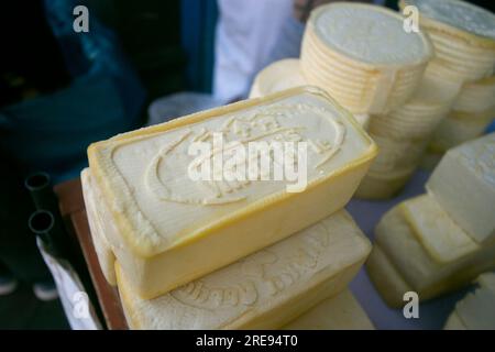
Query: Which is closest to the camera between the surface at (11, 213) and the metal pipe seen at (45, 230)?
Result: metal pipe seen at (45, 230)
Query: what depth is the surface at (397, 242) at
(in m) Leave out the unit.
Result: 0.624
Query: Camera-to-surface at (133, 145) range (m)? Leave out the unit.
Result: 0.433
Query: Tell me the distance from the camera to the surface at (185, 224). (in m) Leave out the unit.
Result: 0.390
